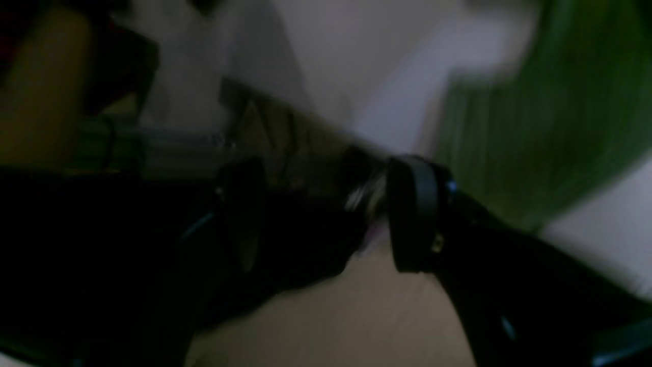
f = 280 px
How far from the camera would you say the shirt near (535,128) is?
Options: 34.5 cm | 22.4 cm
22.4 cm
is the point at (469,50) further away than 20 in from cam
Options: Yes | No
No
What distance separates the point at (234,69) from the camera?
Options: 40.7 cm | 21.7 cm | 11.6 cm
40.7 cm
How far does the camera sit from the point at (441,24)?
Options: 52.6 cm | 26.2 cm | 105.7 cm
26.2 cm
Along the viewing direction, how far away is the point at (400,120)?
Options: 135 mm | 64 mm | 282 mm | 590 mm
282 mm
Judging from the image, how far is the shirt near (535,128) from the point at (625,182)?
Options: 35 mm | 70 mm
70 mm
